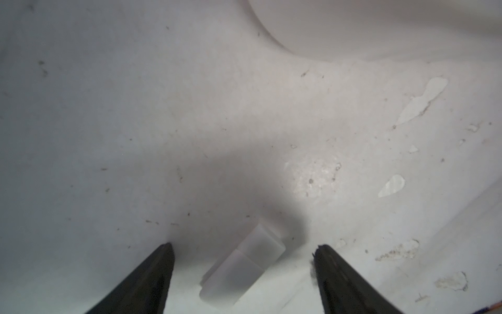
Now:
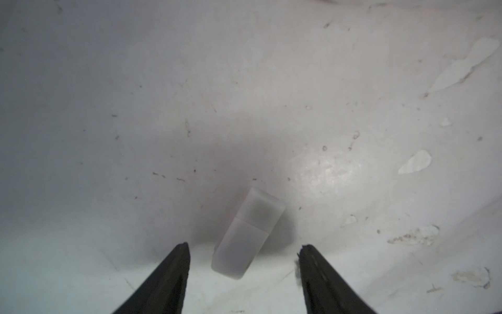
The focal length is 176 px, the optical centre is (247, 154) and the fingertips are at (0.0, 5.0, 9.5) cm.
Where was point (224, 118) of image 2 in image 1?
[215, 162]
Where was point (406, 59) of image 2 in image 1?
[374, 98]
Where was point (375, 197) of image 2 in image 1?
[360, 221]
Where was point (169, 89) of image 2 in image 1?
[159, 140]
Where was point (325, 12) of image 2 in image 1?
[301, 63]
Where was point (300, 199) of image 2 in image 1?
[292, 230]
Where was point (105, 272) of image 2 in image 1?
out of view
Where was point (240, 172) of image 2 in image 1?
[234, 210]
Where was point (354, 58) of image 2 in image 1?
[329, 101]
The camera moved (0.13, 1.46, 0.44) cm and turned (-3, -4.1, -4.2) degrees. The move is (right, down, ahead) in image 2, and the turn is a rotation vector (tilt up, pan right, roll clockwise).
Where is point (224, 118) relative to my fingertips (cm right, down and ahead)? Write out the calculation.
In image 1: (215, 162)
Lens distortion: small, but non-square pixels can throw off triangulation
Estimated depth: about 8.6 cm
Right of the camera = (x - centre x) * depth / focal length = (224 - 247) * 8.6 / 176 = -1.1 cm
Down from the camera = (y - centre y) * depth / focal length = (118 - 154) * 8.6 / 176 = -1.8 cm
From the fingertips = (right, down, depth) - fingertips = (-1.1, -1.8, 8.6) - (0.0, 5.0, 9.5) = (-1.1, -6.8, -0.9) cm
Between the fingers? no
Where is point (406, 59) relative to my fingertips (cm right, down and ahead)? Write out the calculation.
In image 1: (374, 98)
Lens distortion: small
Corrected for the turn = (374, 98) rotated by (3, 4.1, 4.2) degrees = (401, 95)
Disparity in y = 95 - 59 = 36 px
Pixels from centre = 95 - 154 = -59 px
Depth = (focal length * move down - pixels from centre * move ahead) / disparity = (176 * 1.46 - (-59) * 0.44) / 36 = (256.96 - (-25.96)) / 36 = 282.92 / 36 = 7.9 cm
Right of the camera: about 7.1 cm
Down from the camera: about -4.0 cm
From the fingertips = (right, down, depth) - fingertips = (7.1, -4.0, 7.9) - (0.0, 5.0, 9.5) = (7.1, -9.0, -1.6) cm
Between the fingers? no
